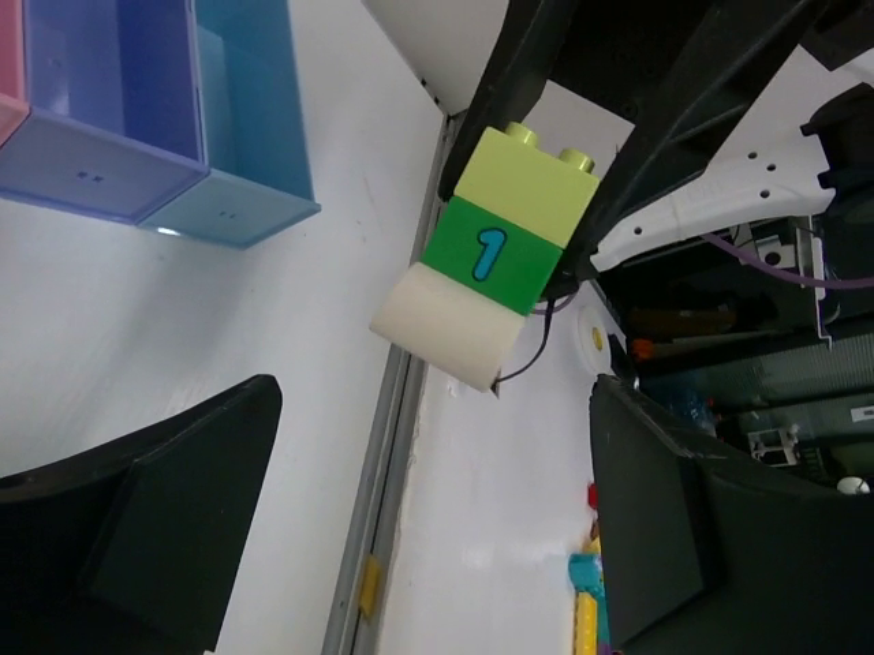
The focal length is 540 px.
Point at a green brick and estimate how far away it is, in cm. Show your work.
Pixel: (478, 249)
Opposite edges: (436, 228), (546, 283)
Apparent size = sqrt((546 - 436)^2 + (283 - 228)^2) = 123 px
True size: about 3.1 cm
Depth = focal length * true size / apparent size = 540 * 3.1 / 123 = 13.6 cm
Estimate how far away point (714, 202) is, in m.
0.45
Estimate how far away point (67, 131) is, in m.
0.21
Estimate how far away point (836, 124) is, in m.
0.41
